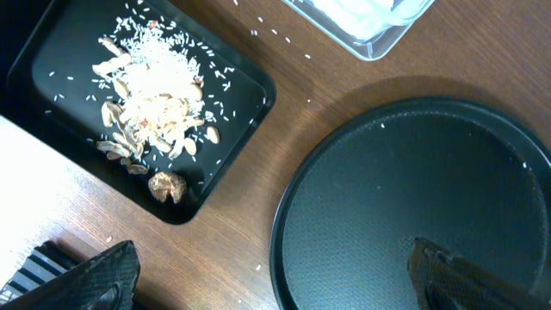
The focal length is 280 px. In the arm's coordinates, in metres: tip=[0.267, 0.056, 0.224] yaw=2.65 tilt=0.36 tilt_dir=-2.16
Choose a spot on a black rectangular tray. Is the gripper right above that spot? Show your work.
Black rectangular tray: pixel (62, 50)
Where the gripper would land: (268, 165)
Offset right in the image ≈ -0.229 m
Offset up in the image ≈ 0.128 m
Image right, in the arm's axes = (cos(yaw), sin(yaw)) = (cos(2.65), sin(2.65)) = (-0.882, 0.472)
Image up, in the arm's axes = (-sin(yaw), cos(yaw)) = (-0.472, -0.882)
Move = offset right × image right + offset up × image up = -0.229 × (-0.882, 0.472) + 0.128 × (-0.472, -0.882) = (0.142, -0.221) m
New position = tip + move = (0.267, 0.056) + (0.142, -0.221) = (0.409, -0.165) m
Distance to move = √(0.142² + (-0.221)²) = 0.263 m
Lined up (within 0.02 m)? 0.263 ≥ 0.02, so no
